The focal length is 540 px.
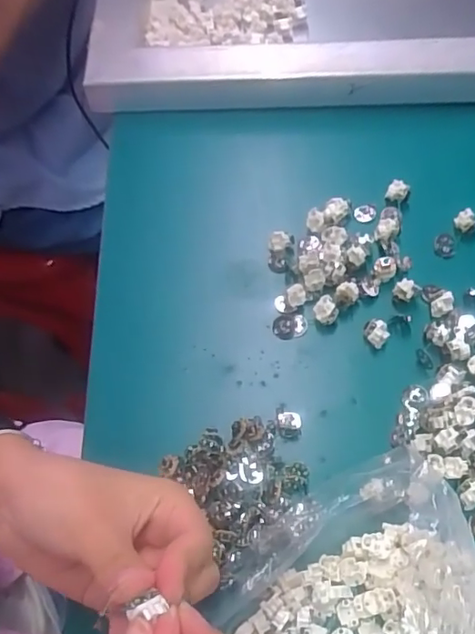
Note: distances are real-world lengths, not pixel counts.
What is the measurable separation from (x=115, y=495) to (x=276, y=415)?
121mm

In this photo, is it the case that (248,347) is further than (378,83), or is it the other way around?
(378,83)

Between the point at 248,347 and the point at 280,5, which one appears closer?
the point at 248,347

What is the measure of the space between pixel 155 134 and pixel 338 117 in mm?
144

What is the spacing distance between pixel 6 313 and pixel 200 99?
0.486 metres

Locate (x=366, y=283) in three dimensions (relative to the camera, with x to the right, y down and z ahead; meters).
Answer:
(0.086, -0.019, 0.371)

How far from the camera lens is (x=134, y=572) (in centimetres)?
18.9

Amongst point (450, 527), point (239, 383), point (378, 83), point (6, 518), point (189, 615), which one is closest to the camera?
point (189, 615)

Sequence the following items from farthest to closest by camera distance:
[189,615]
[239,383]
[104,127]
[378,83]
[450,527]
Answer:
1. [104,127]
2. [378,83]
3. [239,383]
4. [450,527]
5. [189,615]

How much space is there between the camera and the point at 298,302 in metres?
0.361

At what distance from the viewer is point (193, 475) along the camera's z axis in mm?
297

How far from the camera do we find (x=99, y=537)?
8.33 inches

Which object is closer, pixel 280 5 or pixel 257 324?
pixel 257 324

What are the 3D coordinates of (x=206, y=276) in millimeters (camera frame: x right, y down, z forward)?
(-21, -24, 390)

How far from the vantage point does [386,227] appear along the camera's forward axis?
0.388 m

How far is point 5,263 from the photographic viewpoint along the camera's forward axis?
2.501 feet

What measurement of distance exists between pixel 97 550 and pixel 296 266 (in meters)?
0.237

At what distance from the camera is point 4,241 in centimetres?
72.9

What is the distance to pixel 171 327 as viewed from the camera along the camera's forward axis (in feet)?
1.212

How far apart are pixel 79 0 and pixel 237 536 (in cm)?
52.6

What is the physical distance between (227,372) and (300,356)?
48 millimetres

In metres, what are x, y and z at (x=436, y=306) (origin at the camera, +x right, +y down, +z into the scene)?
(0.129, -0.004, 0.355)

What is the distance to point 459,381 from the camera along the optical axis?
0.322 m
